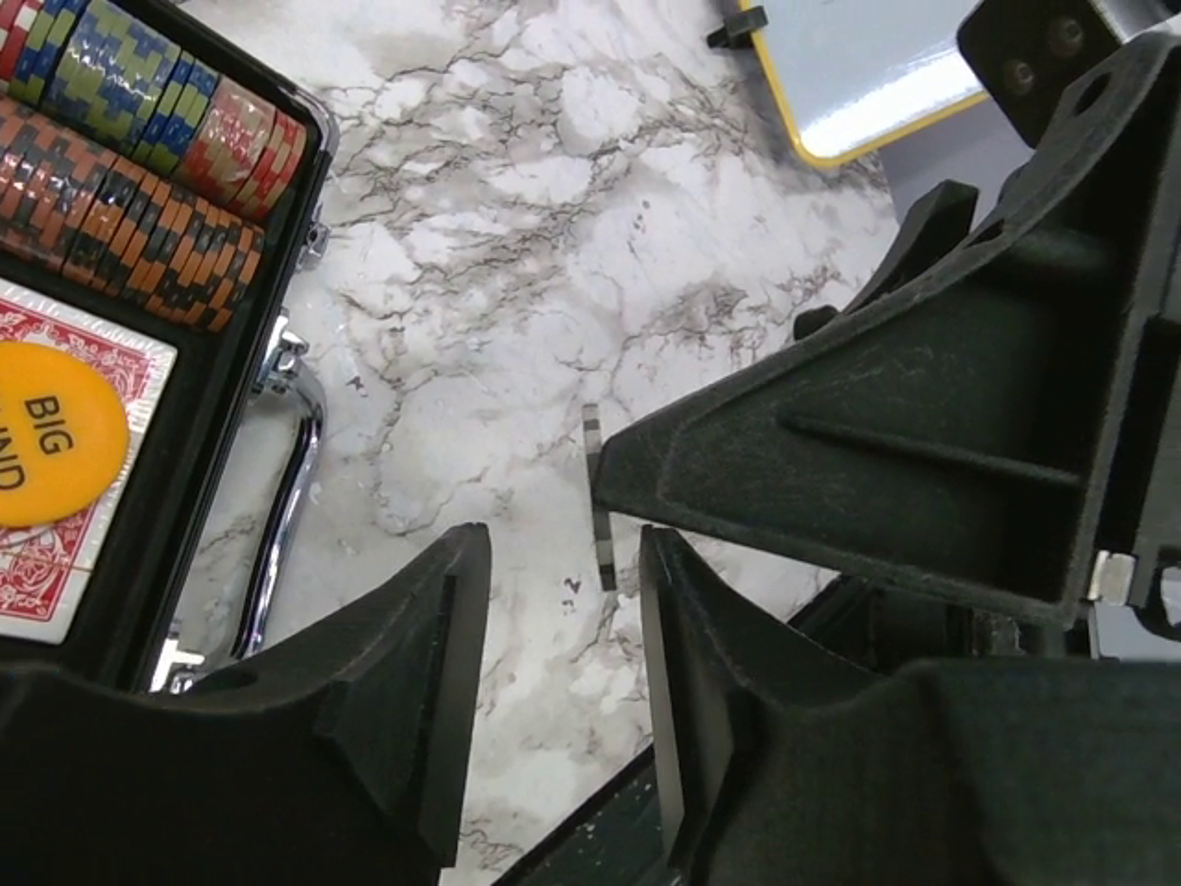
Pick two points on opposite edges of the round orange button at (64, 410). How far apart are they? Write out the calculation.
Real size ≈ 4.5 cm
Edges: (64, 353), (64, 517)
Size in pixels = 517 − 353 = 164 px
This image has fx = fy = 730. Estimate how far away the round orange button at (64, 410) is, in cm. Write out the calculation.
Depth = focal length × real size ÷ size in pixels = 730 × 4.5 ÷ 164 = 20.0 cm
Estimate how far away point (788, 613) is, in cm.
46.4
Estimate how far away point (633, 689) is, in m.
0.363
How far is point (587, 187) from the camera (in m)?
0.399
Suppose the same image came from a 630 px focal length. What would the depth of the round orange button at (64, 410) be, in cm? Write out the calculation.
Depth = focal length × real size ÷ size in pixels = 630 × 4.5 ÷ 164 = 17.3 cm
